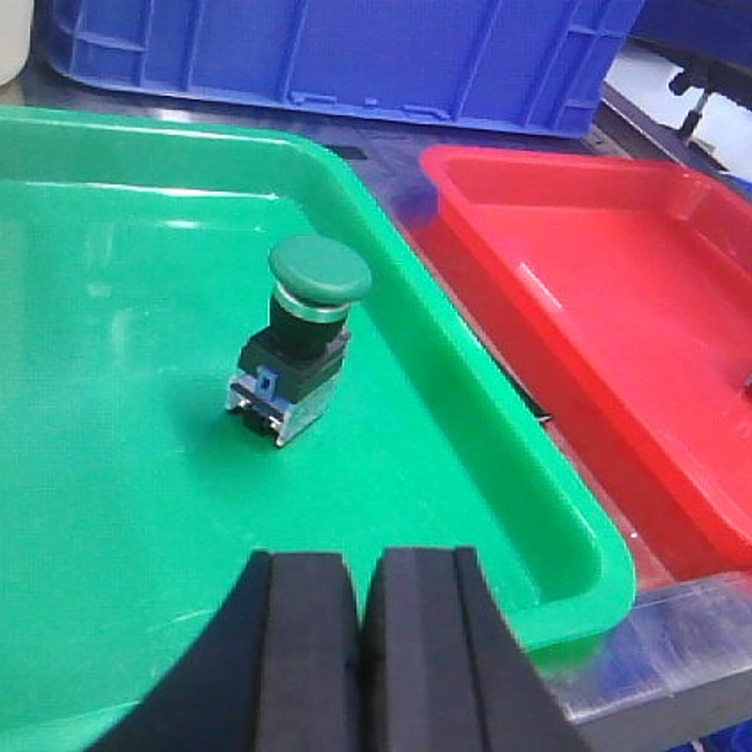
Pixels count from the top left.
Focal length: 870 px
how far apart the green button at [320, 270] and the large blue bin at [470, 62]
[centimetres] 37.1 centimetres or so.
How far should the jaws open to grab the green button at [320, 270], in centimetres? Best guess: 3.6 centimetres.
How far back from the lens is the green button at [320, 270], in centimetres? That's 30.8 centimetres.
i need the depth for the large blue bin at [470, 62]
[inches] The camera is 24.2 inches from the large blue bin at [470, 62].
